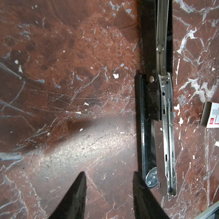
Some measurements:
Question: Determine how far the end effector tips are from the unfolded stapler at (164, 121). [inches] Number only.
Answer: 3.3

